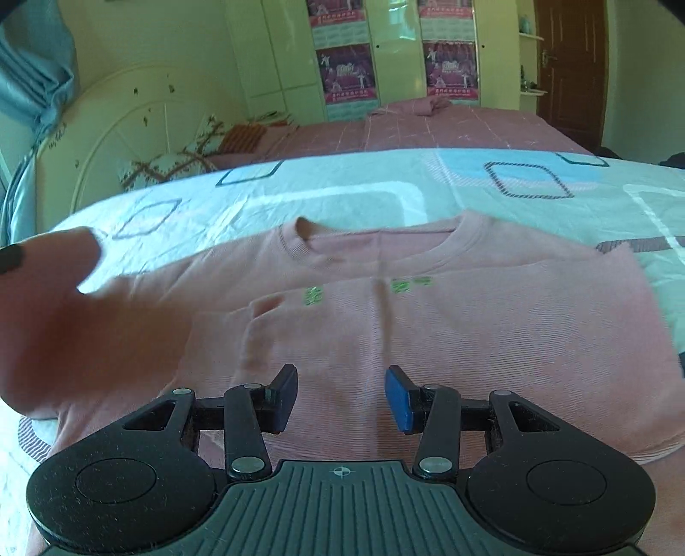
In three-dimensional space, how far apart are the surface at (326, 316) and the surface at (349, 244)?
About 8.8cm
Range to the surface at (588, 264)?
About 22.4cm
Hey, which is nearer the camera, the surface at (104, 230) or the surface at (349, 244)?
The surface at (349, 244)
